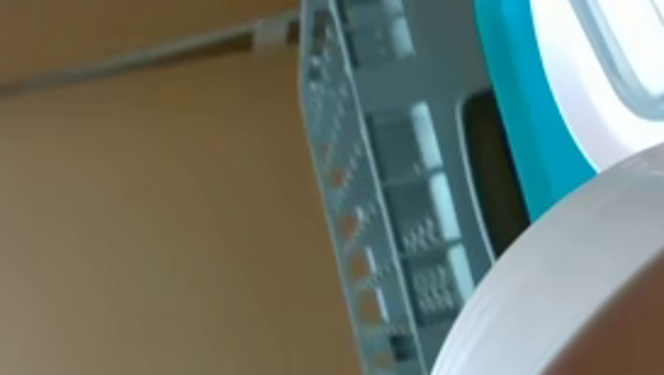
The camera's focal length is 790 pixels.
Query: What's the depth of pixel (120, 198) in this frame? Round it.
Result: I'd say 112 cm.
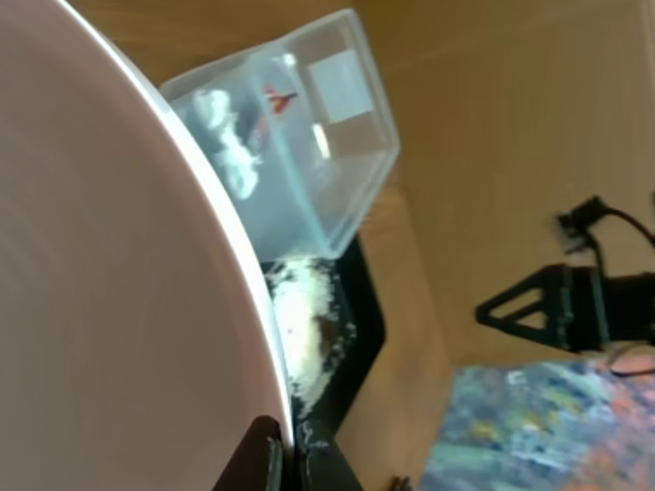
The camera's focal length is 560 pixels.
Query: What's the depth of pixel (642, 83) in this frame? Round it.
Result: I'd say 92 cm.
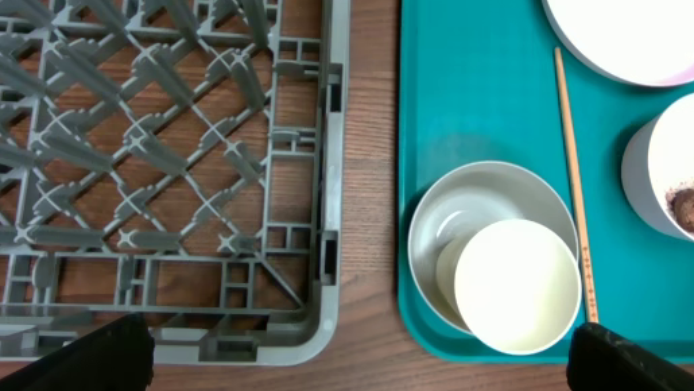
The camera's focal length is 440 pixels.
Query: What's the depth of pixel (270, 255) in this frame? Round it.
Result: I'd say 33 cm.
